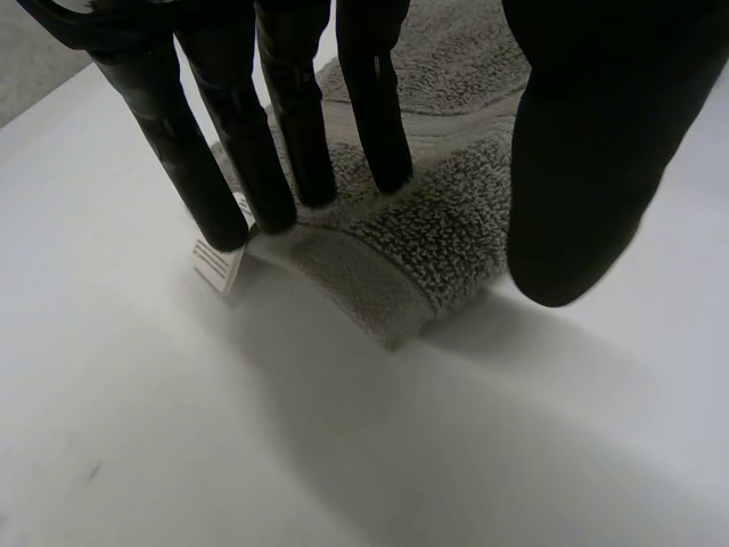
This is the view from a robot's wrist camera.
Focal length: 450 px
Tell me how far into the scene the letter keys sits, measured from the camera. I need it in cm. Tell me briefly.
I can't tell, because I don't see any letter keys.
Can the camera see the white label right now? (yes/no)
yes
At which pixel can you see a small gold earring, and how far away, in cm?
This photo doesn't show any small gold earring.
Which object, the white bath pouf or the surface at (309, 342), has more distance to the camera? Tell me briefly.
I can't see the white bath pouf here.
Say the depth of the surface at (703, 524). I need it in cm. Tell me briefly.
Roughly 10.6 centimetres.
